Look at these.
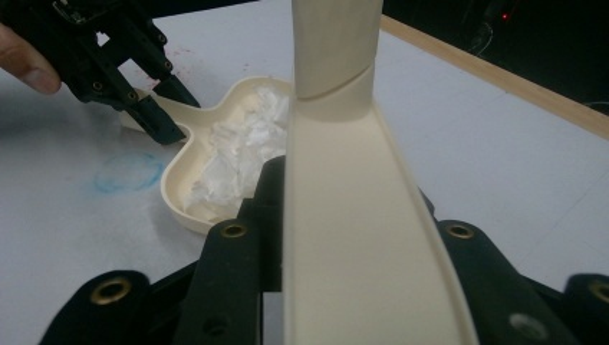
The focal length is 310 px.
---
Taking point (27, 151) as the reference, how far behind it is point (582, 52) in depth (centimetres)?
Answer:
109.7 cm.
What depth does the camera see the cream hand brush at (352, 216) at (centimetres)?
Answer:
7.6 cm.
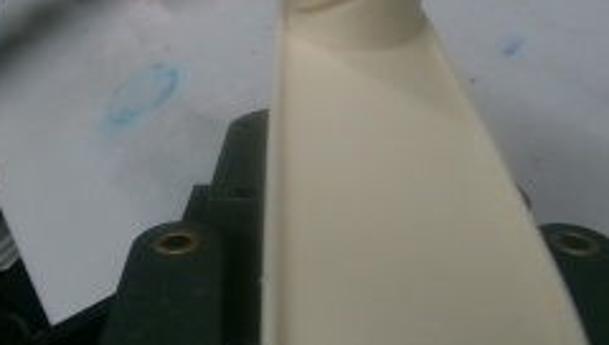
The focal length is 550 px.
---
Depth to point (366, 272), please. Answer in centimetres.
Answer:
7.1 cm.
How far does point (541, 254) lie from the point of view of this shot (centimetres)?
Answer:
7.0 cm.
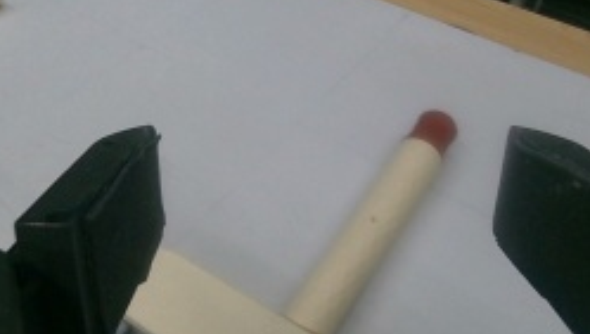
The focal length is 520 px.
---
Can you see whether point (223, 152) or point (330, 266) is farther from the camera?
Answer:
Point (223, 152).
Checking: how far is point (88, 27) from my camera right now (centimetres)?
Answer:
33.9 cm.
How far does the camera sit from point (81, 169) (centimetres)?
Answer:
8.1 cm.
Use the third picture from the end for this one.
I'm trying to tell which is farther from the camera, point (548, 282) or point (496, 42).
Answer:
Point (496, 42).
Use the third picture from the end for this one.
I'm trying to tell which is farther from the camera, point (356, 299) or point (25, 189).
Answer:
Point (25, 189).
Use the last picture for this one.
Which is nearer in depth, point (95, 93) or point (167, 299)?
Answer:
Point (167, 299).
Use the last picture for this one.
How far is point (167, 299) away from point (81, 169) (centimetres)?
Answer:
11.6 cm.
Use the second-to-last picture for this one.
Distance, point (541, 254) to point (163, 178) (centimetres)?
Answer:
23.0 cm.
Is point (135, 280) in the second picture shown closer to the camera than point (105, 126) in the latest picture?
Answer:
Yep.
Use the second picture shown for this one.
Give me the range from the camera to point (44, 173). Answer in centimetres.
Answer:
32.3 cm.
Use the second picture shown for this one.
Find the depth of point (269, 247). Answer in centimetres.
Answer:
7.4 cm.
